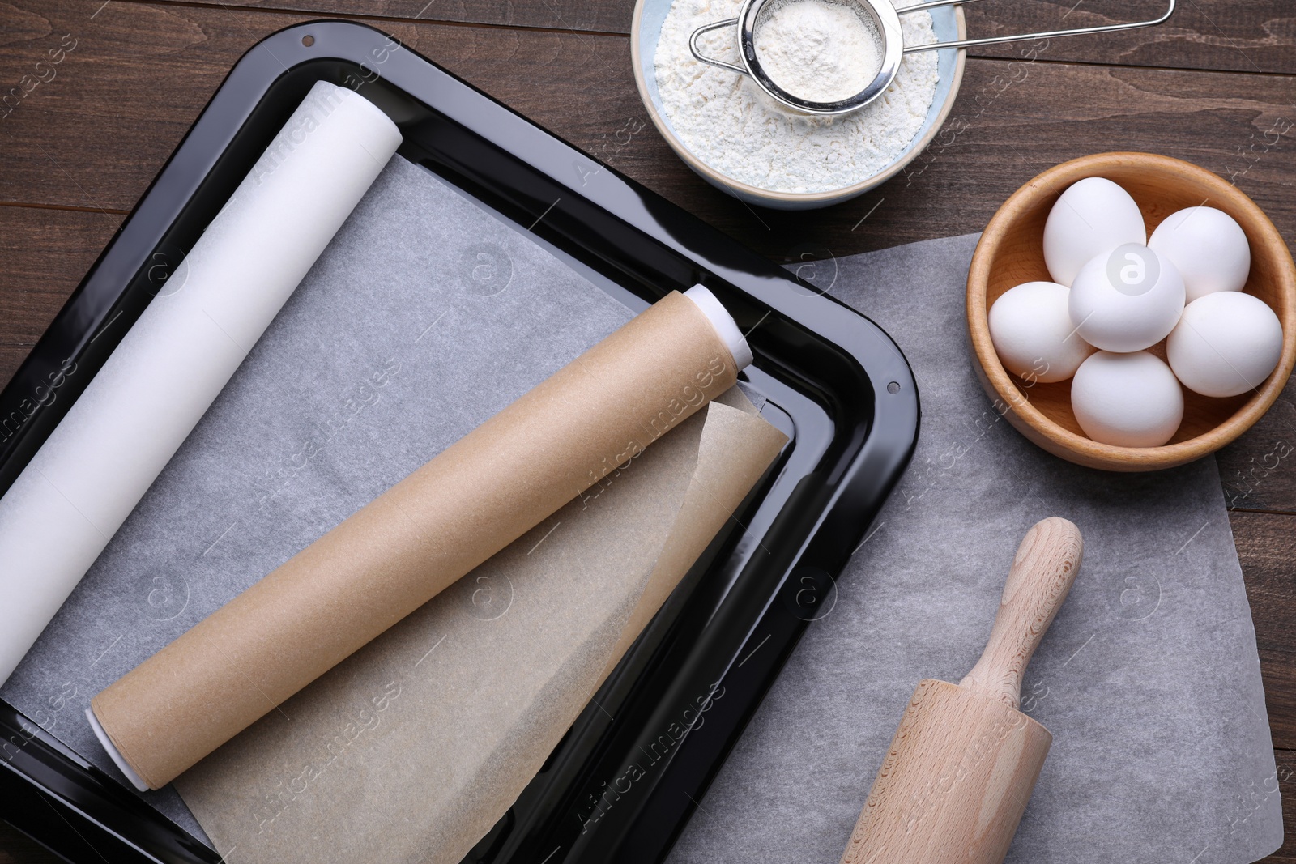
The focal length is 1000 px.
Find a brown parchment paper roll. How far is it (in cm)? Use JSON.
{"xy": [418, 542], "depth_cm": 42.2}
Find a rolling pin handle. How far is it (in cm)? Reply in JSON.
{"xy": [1027, 608], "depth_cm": 44.8}
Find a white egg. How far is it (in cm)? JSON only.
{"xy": [1127, 298], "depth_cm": 42.4}
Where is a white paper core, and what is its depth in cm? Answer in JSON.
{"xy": [114, 751], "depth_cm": 41.9}
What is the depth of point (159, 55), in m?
0.51
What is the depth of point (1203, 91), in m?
0.52
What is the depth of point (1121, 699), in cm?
47.9
